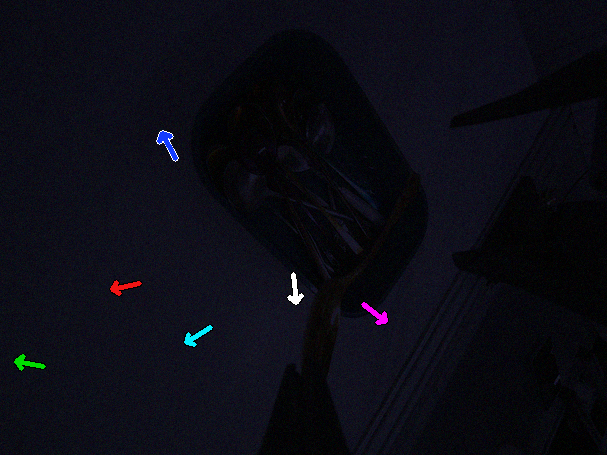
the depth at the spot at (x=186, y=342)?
25.3 cm
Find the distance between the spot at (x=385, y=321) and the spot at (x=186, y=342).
26.8 cm
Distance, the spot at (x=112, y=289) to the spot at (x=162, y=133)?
13.7 cm
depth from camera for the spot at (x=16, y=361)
19.6 cm
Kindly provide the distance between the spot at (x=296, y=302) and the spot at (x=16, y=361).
24.5 cm
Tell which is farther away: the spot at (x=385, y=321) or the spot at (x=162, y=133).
The spot at (x=385, y=321)
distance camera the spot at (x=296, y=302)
30.5 cm
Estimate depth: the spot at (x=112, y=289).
22.1 cm
